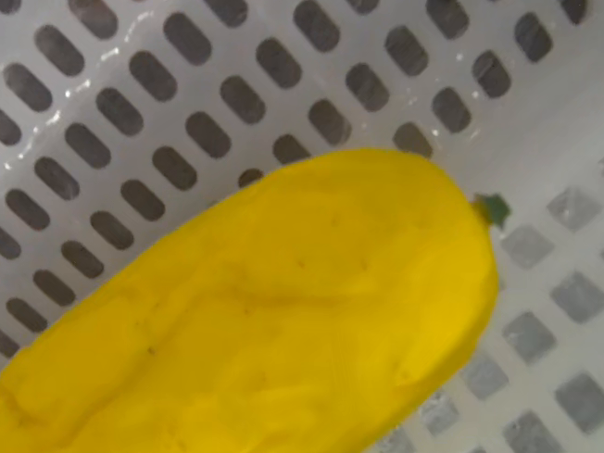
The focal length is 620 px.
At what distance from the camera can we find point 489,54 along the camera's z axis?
13.8 centimetres

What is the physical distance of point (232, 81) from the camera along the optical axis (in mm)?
129

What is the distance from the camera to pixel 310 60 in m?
0.130

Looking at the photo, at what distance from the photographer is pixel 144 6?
0.118 metres

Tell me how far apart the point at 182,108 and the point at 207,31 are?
0.016 m

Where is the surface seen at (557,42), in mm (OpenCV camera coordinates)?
(49, -35, 140)

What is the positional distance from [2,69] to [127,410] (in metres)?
0.069

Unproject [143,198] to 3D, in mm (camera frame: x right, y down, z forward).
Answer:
(-36, -6, 134)

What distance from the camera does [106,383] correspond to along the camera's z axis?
0.337ft

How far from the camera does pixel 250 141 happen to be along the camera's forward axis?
0.442ft

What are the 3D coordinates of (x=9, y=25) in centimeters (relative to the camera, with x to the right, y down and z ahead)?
(-5.8, -3.7, 11.3)

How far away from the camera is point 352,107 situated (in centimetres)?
13.7

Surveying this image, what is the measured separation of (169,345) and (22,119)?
5.7 centimetres

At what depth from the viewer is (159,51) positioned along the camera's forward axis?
4.82 inches

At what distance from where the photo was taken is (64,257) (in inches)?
5.36
